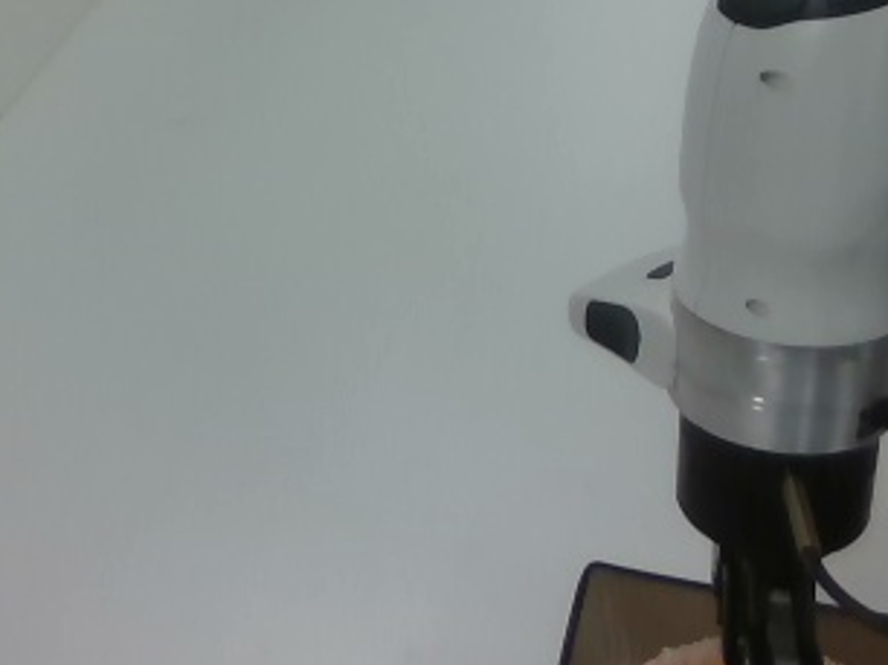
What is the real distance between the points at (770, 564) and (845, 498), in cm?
3.9
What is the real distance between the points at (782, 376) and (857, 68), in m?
0.120
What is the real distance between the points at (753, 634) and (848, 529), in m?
0.060
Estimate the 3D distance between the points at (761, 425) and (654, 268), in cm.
9.1
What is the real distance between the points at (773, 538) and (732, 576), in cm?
4.3
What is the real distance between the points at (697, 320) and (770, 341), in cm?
2.8
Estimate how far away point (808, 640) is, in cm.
70.7
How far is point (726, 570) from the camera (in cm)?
71.2
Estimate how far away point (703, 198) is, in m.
0.629
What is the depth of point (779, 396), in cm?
63.8
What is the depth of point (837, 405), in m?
0.637
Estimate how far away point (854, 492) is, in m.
0.671
